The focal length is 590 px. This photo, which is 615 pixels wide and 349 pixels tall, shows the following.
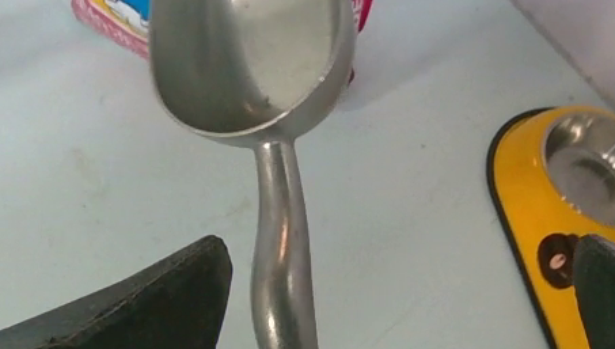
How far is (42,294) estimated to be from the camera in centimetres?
47.5

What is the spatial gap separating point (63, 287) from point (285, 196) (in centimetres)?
33.6

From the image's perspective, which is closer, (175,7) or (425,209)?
(175,7)

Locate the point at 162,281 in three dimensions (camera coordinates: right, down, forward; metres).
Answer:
(-0.027, 0.020, 0.116)

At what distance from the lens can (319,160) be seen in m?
0.566

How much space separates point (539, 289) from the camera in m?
0.505

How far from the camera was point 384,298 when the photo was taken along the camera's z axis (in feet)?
1.637

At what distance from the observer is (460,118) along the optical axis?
615 mm

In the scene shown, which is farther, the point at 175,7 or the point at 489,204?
the point at 489,204

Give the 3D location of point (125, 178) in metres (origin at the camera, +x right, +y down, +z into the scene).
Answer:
(-0.153, 0.004, 0.534)

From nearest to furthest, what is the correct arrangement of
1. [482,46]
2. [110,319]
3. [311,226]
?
[110,319]
[311,226]
[482,46]

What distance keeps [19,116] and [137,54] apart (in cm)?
11.9

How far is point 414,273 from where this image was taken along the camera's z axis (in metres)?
0.514

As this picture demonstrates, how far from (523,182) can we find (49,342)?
51.6cm

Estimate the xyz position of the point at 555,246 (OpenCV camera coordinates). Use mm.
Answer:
(225, 65, 502)

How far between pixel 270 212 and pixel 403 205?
1.186 feet

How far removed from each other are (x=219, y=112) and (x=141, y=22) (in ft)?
0.959

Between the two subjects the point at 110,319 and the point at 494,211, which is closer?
the point at 110,319

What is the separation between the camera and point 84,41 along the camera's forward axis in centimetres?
61.0

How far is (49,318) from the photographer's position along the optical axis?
102 mm

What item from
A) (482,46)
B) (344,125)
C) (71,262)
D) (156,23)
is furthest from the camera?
(482,46)

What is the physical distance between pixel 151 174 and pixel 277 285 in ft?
1.206

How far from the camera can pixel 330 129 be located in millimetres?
587
